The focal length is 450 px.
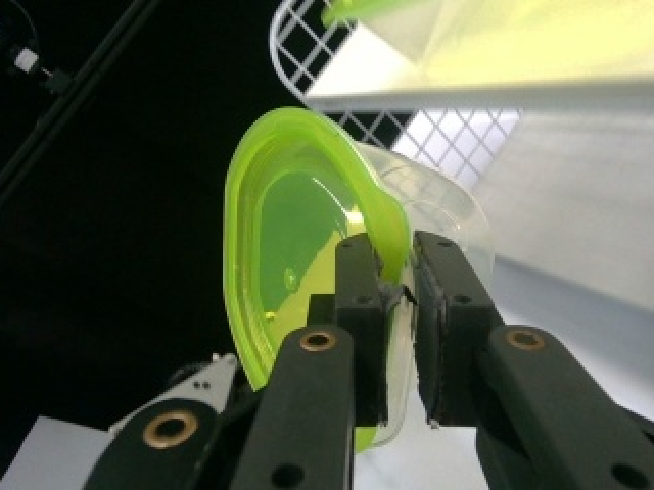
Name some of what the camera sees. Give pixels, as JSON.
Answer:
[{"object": "bowl", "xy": [299, 254]}]

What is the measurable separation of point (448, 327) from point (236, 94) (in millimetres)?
1185

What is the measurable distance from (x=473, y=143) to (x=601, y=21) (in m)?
0.351

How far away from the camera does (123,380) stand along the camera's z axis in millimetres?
1269

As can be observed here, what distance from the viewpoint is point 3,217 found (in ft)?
3.405

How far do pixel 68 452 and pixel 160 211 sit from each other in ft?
2.225

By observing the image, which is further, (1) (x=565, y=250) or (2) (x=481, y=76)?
(1) (x=565, y=250)

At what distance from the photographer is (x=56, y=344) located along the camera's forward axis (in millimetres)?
1177

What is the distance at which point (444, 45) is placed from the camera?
197 millimetres

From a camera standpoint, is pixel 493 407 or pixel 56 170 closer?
pixel 493 407

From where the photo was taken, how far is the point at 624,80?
121 mm

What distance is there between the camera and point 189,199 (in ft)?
3.948

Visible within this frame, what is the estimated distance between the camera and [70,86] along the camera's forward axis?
996 millimetres

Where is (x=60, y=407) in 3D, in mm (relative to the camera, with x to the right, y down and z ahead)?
(-713, 436, 1231)

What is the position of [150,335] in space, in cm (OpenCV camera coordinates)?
(-48.8, 25.2, 126.2)

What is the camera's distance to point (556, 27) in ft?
0.511

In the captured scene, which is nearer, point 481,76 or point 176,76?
point 481,76

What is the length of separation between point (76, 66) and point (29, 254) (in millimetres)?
450
